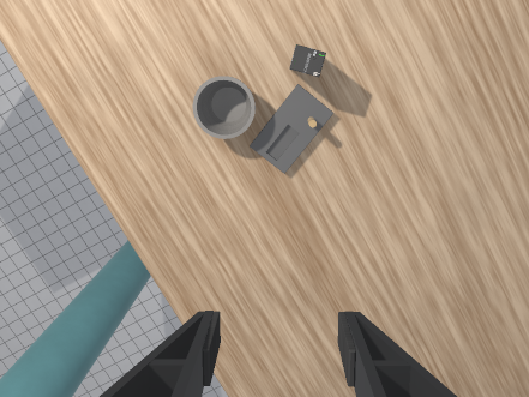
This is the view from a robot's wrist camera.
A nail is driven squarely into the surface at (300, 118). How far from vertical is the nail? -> around 0°
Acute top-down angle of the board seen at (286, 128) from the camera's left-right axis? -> around 52°
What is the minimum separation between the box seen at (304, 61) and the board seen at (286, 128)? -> around 0.011m
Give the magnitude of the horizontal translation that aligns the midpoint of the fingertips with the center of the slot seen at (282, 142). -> around 0.005m
